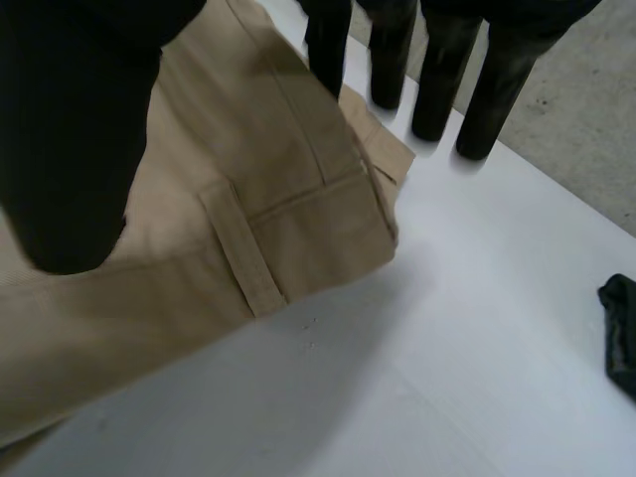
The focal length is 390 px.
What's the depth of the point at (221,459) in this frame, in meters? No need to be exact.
Around 0.12 m
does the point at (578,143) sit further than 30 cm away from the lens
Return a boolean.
True
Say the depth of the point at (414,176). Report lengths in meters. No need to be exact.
Around 0.33 m
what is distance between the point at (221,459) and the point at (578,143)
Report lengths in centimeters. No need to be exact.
Around 63 cm
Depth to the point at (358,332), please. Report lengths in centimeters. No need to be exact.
Around 18 cm
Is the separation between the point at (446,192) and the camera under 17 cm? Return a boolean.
False
